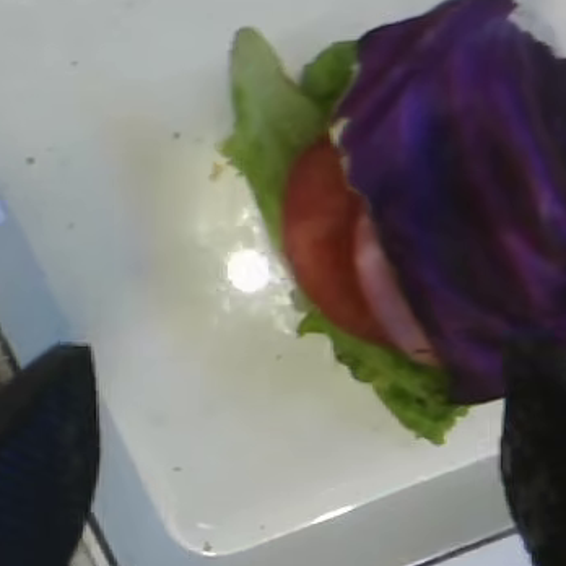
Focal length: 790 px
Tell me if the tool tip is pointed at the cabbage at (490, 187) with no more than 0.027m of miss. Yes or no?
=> no
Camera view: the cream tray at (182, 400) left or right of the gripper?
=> The answer is left.
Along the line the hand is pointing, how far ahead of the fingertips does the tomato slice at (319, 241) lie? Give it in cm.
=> Still 7.9cm.
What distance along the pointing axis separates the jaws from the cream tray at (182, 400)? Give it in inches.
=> Close to 4.1in.
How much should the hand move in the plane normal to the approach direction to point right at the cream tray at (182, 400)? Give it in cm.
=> Move 3.5cm left and 7.2cm down.
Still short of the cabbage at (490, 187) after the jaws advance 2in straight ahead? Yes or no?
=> yes
